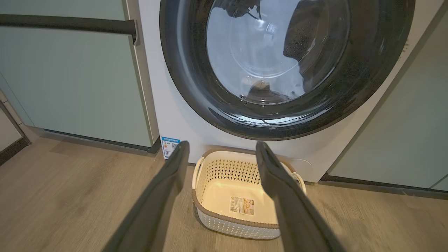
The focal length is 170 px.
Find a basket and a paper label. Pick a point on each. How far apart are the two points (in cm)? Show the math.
Basket: pixel (226, 184), depth ≈ 60.6 cm
Paper label: pixel (242, 204), depth ≈ 55.3 cm
Offset across the image ≈ 6.8 cm
Depth offset = 60.6 - 55.3 = 5.3 cm
Distance = √(offset across the image² + depth offset²) = √(6.8² + 5.3²) = 8.6 cm
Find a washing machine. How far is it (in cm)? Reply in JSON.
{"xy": [274, 70], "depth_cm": 40.3}
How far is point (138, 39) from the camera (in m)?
0.40
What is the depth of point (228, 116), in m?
0.45
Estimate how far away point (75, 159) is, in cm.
65.9
